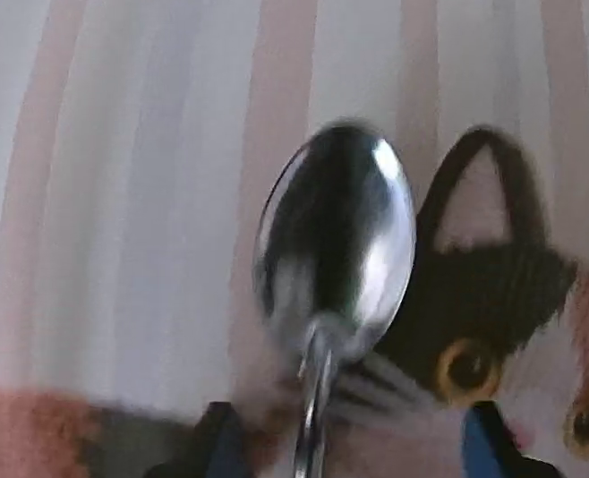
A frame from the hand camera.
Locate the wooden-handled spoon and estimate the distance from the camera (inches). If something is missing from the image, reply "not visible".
not visible
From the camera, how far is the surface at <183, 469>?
3.6 inches
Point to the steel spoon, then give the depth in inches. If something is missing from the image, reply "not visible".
<328, 315>, 4.6 inches
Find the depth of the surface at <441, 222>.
5.0 inches
